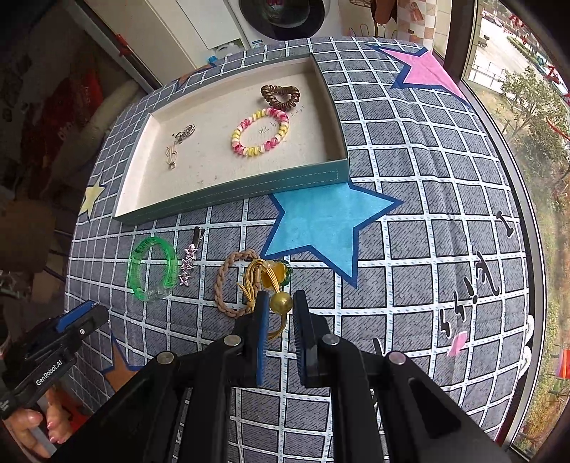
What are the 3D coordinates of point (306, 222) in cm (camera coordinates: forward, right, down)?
(19.3, 2.4, -1.9)

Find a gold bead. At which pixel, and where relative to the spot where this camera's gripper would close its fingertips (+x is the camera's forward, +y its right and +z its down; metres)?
[280, 303], offset (-0.013, 0.000, -0.004)

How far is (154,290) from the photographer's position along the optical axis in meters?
0.203

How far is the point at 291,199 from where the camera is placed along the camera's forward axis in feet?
0.665

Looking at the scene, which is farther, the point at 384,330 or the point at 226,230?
the point at 226,230

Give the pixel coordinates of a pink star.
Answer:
(424,71)

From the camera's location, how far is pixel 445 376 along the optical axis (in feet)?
0.398

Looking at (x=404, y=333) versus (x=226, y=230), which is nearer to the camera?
(x=404, y=333)

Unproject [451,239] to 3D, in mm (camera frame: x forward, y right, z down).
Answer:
(152, 154, -4)

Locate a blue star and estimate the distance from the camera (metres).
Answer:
[328,221], 0.188 metres

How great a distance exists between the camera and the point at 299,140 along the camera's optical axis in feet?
0.704

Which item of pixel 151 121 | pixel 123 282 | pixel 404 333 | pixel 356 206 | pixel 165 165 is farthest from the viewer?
pixel 151 121

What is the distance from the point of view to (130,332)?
218 mm

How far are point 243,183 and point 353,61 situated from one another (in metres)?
0.279

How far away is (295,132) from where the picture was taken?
0.718 ft

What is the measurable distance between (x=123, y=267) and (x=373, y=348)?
1.022ft

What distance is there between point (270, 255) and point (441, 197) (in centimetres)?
17.2

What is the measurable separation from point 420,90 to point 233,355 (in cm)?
34.8

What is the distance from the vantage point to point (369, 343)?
0.152m

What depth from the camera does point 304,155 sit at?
209 millimetres
